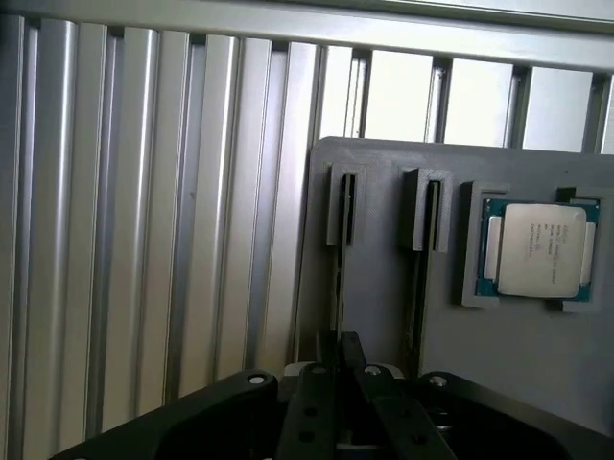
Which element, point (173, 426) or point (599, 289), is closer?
point (173, 426)

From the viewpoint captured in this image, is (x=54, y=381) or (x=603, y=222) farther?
(x=54, y=381)

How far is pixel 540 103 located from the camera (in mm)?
184

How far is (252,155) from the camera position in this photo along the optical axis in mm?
187

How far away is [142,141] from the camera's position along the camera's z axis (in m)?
0.185

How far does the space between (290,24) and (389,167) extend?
85 millimetres

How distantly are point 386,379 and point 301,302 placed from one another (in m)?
0.085

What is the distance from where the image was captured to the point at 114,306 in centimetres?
19.0

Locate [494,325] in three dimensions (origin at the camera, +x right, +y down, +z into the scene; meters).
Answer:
(0.092, 0.044, 0.182)

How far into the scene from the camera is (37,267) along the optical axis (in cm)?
18.9

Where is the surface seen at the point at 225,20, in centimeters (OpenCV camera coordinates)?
(-3.9, -10.4, 18.1)

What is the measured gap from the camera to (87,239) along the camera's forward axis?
0.188 metres

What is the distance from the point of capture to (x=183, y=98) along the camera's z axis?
0.606 feet

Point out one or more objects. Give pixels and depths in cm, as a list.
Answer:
- ram [341, 249]: 16.2 cm
- processor [540, 249]: 16.7 cm

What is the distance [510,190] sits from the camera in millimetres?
178

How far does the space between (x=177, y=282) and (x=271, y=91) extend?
107mm

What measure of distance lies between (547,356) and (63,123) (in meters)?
0.264
